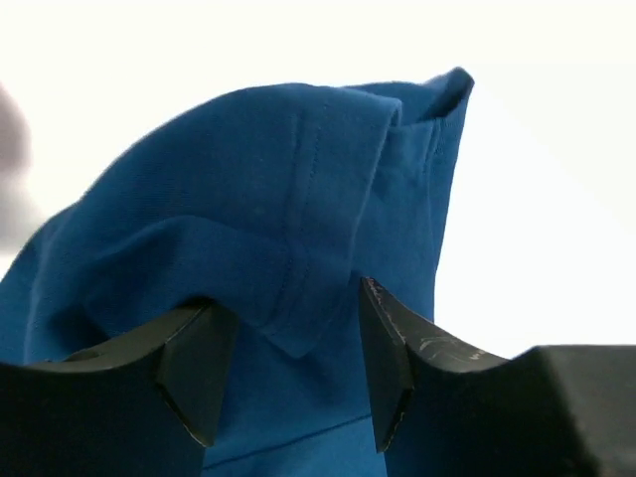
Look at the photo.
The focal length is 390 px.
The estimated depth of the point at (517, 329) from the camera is 0.191 metres.
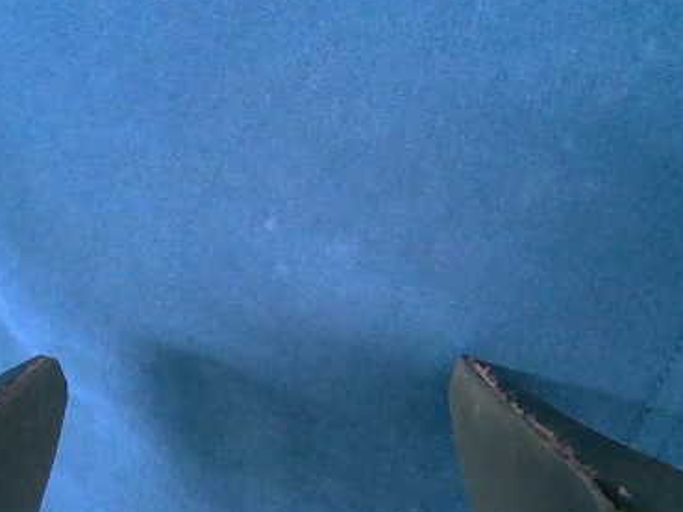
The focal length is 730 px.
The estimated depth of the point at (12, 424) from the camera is 0.116 metres.
